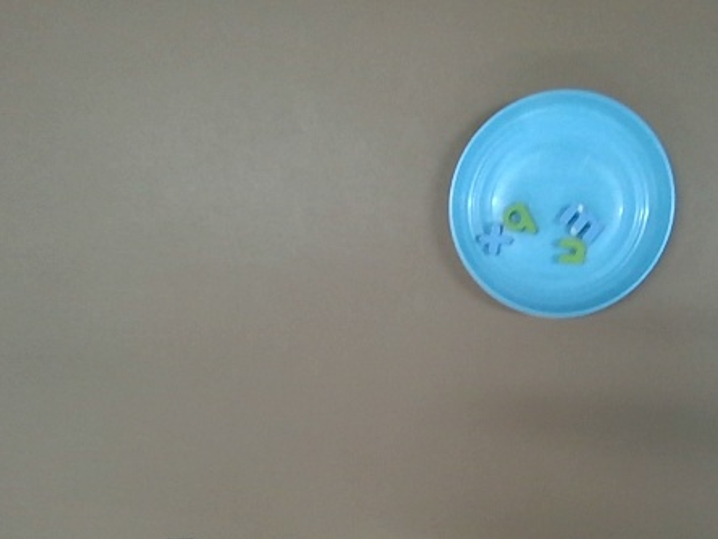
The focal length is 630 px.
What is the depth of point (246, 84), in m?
0.589
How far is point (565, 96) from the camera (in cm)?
54.4
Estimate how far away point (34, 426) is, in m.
0.666
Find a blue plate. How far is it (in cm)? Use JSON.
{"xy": [562, 197], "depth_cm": 57.8}
